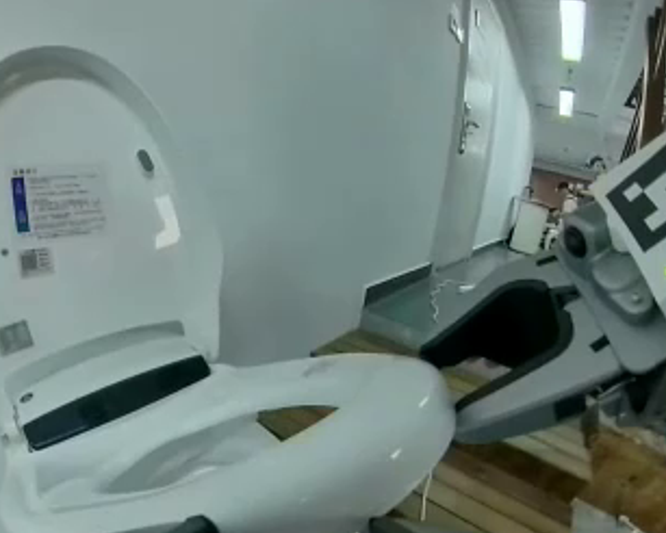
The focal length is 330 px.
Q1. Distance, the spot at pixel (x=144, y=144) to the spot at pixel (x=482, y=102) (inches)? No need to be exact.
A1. Looks like 96 in.

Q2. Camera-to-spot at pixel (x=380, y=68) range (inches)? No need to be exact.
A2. Close to 45 in.

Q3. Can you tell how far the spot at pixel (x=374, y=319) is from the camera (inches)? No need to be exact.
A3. Looks like 55 in.

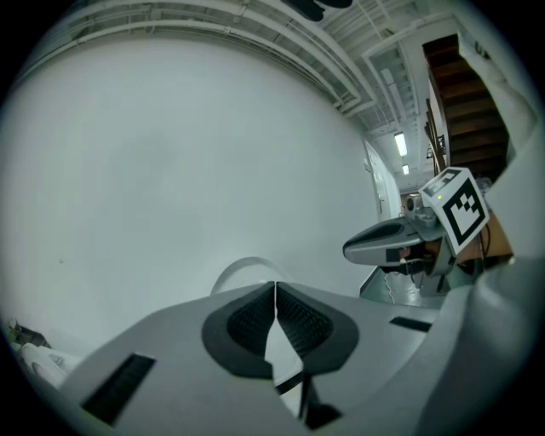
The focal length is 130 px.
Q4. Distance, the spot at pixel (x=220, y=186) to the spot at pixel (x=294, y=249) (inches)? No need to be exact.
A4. Looks like 16 in.

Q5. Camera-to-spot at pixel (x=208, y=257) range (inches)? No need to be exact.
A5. Close to 15 in.

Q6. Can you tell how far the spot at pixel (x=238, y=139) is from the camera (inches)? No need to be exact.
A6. Looks like 19 in.

